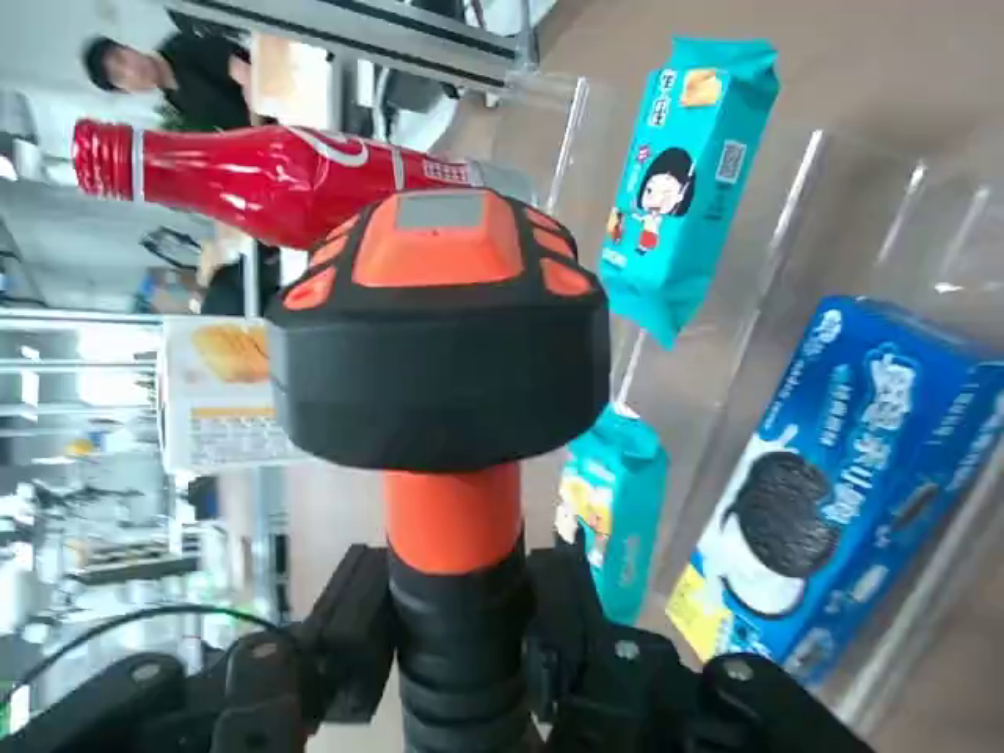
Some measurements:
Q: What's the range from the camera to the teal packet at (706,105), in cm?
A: 23.3 cm from the camera.
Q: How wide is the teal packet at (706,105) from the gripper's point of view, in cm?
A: Around 5.2 cm, I'd say.
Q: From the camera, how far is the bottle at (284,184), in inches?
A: Approximately 9.5 in.
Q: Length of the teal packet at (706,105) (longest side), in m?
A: Probably 0.117 m.
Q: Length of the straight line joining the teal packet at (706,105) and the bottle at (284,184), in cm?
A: The distance is about 16.8 cm.
